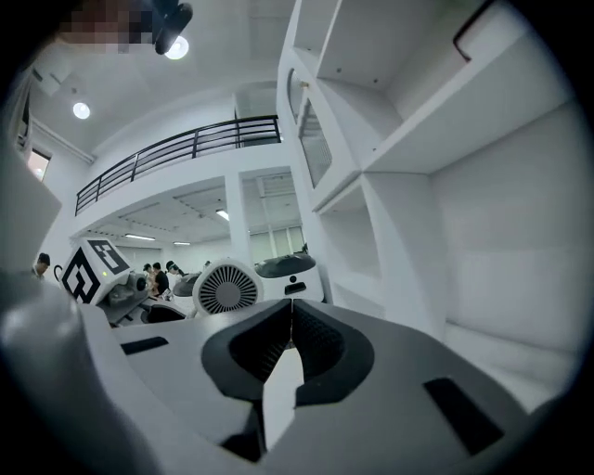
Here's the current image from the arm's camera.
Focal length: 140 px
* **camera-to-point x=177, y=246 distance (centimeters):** 434
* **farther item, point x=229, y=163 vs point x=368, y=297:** point x=229, y=163
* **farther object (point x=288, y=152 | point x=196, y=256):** point x=196, y=256
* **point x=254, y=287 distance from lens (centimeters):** 15
